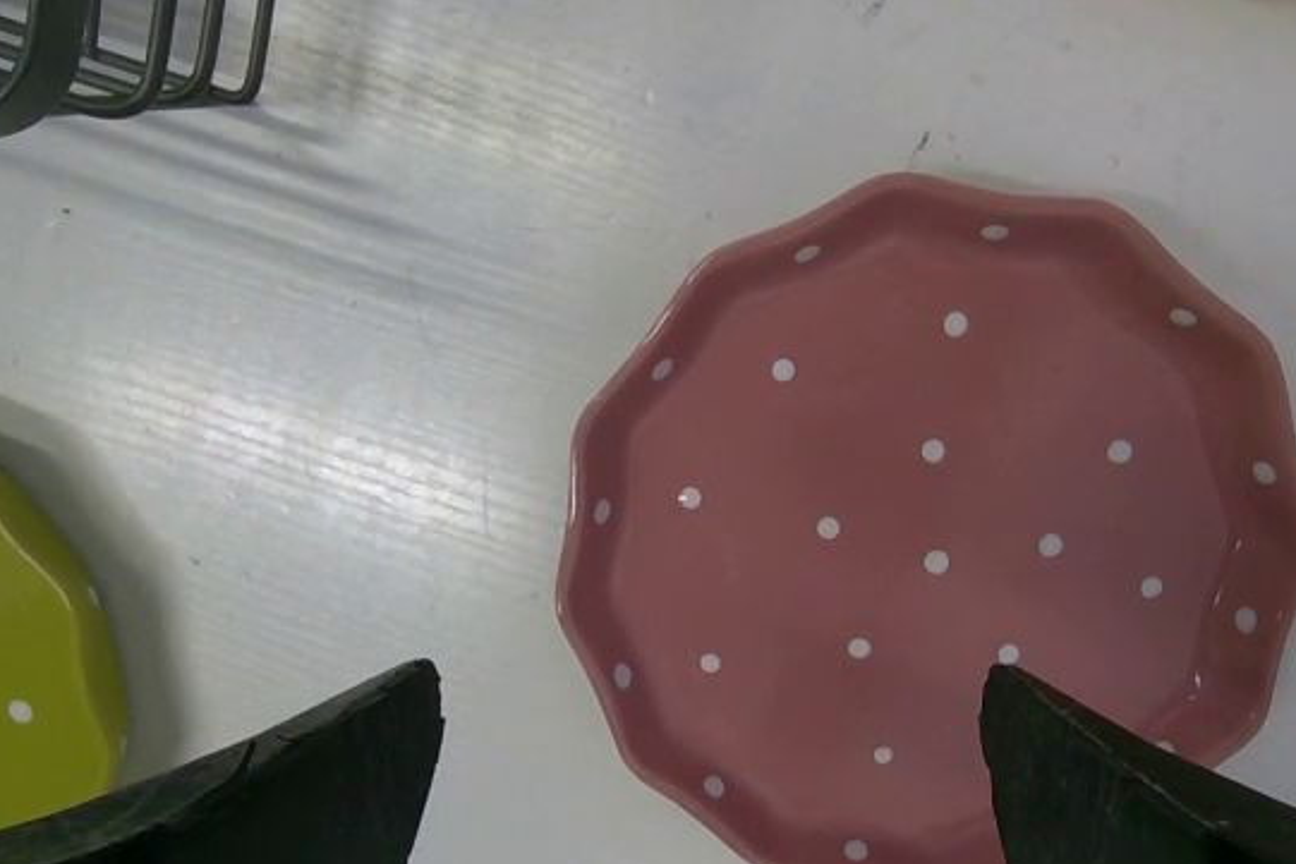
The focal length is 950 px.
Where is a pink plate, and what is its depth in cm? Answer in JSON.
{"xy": [942, 429], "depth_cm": 25.2}
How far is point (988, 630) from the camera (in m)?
0.27
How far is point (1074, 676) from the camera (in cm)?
26.7
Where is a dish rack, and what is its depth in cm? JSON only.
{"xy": [37, 58], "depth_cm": 14.8}
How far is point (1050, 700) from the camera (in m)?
0.12
